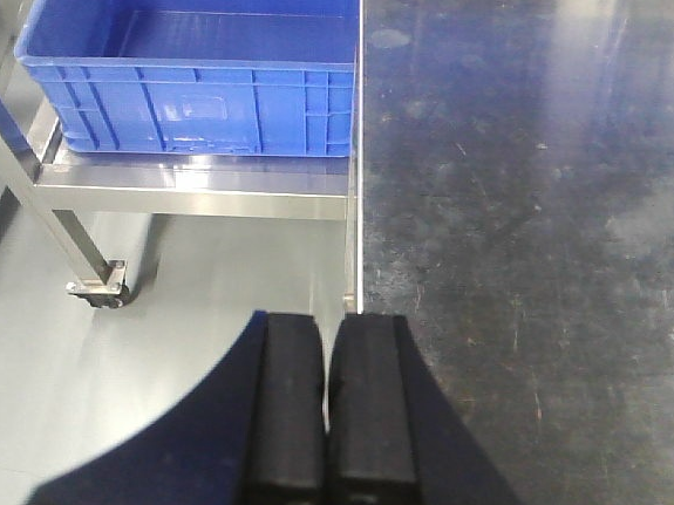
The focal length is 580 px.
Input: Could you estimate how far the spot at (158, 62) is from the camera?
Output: 26.5 inches
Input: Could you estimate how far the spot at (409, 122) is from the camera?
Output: 12.5 inches
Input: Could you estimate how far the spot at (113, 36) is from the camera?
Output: 36.4 inches
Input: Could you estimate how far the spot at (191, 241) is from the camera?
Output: 48.5 inches
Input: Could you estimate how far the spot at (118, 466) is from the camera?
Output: 2.7 inches
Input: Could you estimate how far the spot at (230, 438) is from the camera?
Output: 3.1 inches
